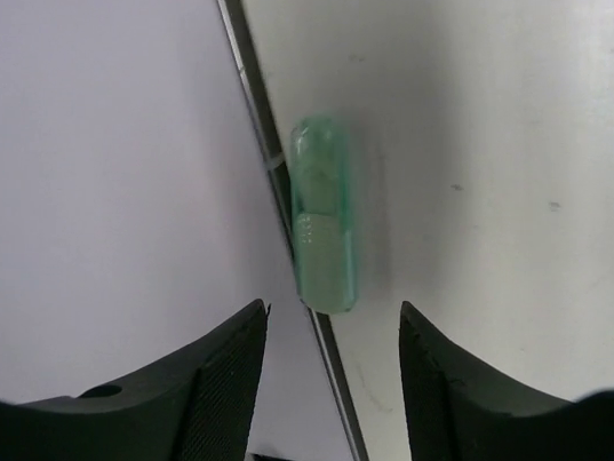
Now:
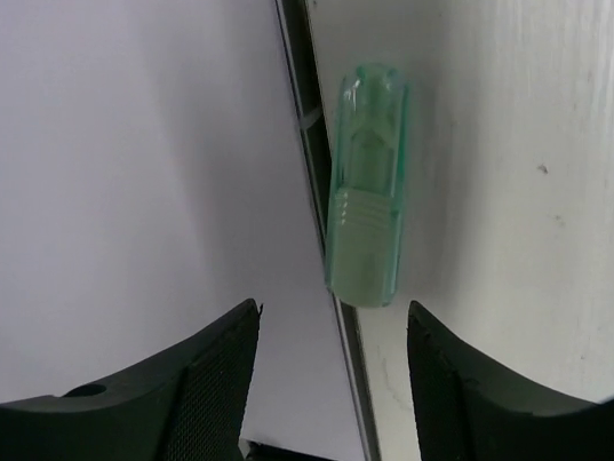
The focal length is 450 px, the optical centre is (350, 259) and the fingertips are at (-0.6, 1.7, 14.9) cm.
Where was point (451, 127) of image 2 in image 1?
[380, 159]
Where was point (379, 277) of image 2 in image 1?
[339, 286]
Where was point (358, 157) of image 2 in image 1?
[311, 188]
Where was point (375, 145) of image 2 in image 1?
[321, 178]
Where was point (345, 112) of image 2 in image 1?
[298, 154]
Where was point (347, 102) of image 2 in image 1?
[299, 147]
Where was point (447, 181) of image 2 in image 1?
[386, 203]
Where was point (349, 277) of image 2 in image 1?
[316, 288]
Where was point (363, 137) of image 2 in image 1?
[311, 173]
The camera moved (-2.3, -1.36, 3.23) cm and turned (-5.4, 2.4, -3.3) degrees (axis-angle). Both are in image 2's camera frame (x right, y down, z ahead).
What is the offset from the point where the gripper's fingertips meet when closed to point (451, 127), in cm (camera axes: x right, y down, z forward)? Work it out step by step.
Match in image 1: (380, 159)
Lens distortion: small
With the camera's turn undone = (380, 159) rotated by (5.4, -2.4, 3.3) degrees = (369, 115)
Disparity in x = 369 − 451 = -82 px
Pixels from centre = 369 − 350 = 19 px
Depth = (focal length × move right − pixels from centre × move ahead) / disparity = (450 × (-2.3) − 19 × 3.23) / (-82) = (-1035 − 61.37) / (-82) = -1096.37 / (-82) = 13.4 cm
Right of the camera = (x − centre x) × depth / focal length = (451 − 350) × 13.4 / 450 = 3.0 cm
Down from the camera = (y − centre y) × depth / focal length = (127 − 259) × 13.4 / 450 = -3.9 cm
Offset = (right, down, depth) − fingertips = (3.0, -3.9, 13.4) − (-0.6, 1.7, 14.9) = (3.6, -5.6, -1.5) cm
Between the fingers? no
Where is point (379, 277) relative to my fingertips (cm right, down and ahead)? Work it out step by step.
Match in image 1: (339, 286)
Lens distortion: small
With the camera's turn undone = (339, 286) rotated by (5.4, -2.4, 3.3) degrees = (320, 242)
Disparity in x = 320 − 379 = -59 px
Pixels from centre = 320 − 350 = -30 px
Depth = (focal length × move right − pixels from centre × move ahead) / disparity = (450 × (-2.3) − (-30) × 3.23) / (-59) = (-1035 − (-96.9)) / (-59) = -938.1 / (-59) = 15.9 cm
Right of the camera = (x − centre x) × depth / focal length = (379 − 350) × 15.9 / 450 = 1.0 cm
Down from the camera = (y − centre y) × depth / focal length = (277 − 259) × 15.9 / 450 = 0.6 cm
Offset = (right, down, depth) − fingertips = (1.0, 0.6, 15.9) − (-0.6, 1.7, 14.9) = (1.6, -1.1, 1.0) cm
Between the fingers? maybe
